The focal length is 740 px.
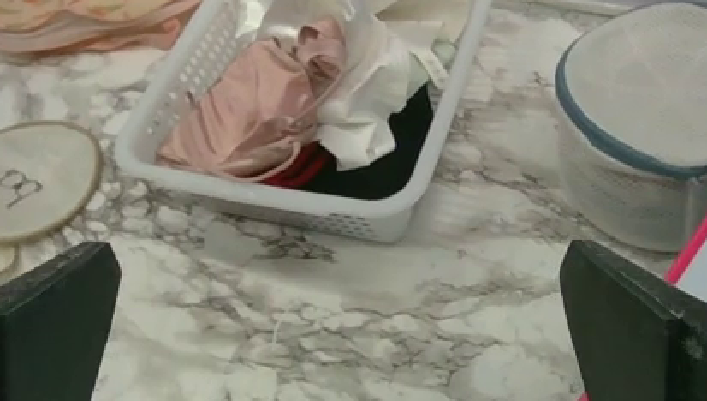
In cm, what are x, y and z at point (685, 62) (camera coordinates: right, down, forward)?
(24.2, -10.1, 53.0)

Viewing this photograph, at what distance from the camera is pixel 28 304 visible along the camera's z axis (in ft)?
0.364

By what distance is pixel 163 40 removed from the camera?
82.2 centimetres

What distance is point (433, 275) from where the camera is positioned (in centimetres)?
59.2

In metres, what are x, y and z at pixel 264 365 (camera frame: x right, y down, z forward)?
(-0.068, 0.126, 0.578)

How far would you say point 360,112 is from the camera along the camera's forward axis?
2.007 ft

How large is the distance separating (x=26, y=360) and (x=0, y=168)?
71.6cm

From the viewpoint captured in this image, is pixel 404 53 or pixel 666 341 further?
pixel 404 53

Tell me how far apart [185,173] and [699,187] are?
0.362 metres

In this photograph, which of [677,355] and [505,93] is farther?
[505,93]

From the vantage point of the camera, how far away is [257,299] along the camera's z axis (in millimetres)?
613

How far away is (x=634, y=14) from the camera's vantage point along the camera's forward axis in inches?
21.96

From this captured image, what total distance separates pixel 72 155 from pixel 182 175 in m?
0.241

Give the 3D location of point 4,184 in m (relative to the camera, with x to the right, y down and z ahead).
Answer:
(-0.346, -0.017, 0.740)

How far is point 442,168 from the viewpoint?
2.133 ft

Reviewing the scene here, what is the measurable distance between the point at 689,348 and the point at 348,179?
1.714ft

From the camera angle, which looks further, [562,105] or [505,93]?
[505,93]

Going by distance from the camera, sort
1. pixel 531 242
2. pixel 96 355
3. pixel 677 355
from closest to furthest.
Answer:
1. pixel 677 355
2. pixel 96 355
3. pixel 531 242

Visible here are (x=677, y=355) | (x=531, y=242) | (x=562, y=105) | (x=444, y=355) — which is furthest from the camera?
(x=531, y=242)

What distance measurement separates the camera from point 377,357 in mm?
562

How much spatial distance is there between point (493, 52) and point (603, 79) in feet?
0.668

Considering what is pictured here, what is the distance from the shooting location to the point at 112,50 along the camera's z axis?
0.844 m

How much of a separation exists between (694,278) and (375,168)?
11.90 inches
